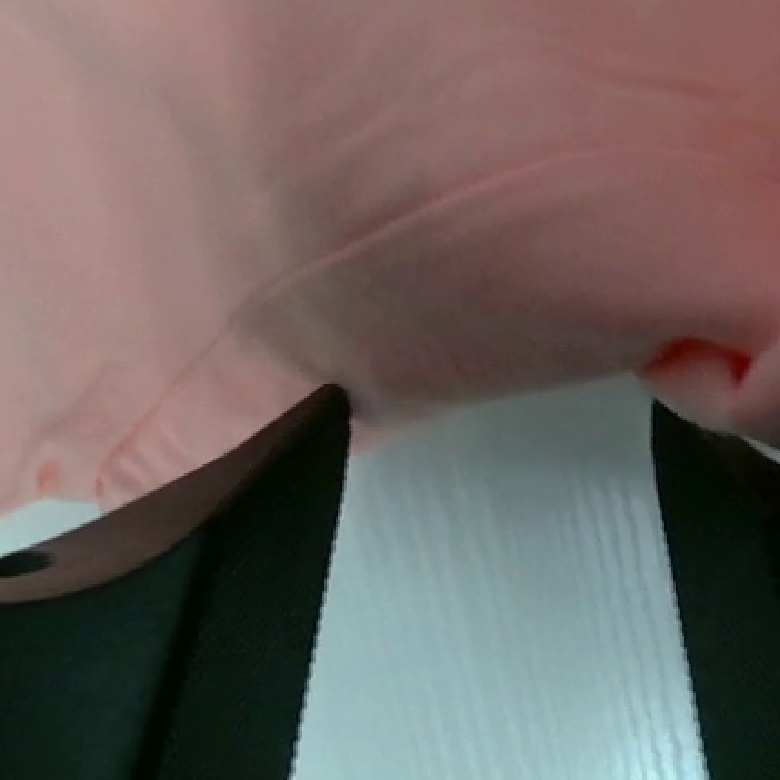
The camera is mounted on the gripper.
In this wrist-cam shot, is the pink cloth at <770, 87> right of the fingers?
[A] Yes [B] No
A
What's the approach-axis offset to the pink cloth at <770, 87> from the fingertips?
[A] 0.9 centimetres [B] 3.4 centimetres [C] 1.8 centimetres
B
